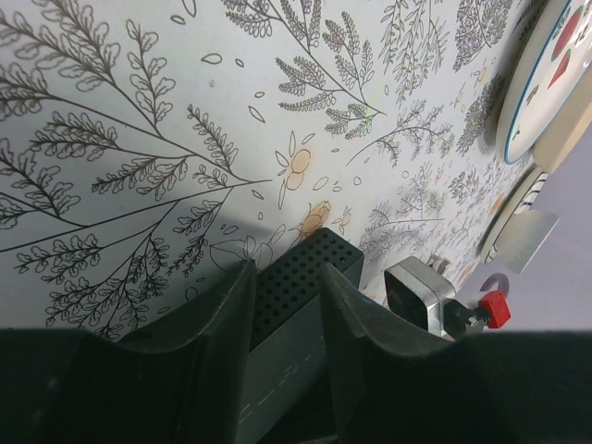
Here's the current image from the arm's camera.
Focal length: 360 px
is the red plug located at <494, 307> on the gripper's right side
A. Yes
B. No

A

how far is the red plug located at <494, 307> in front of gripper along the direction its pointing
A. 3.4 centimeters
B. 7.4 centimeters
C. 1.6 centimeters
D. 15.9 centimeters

C

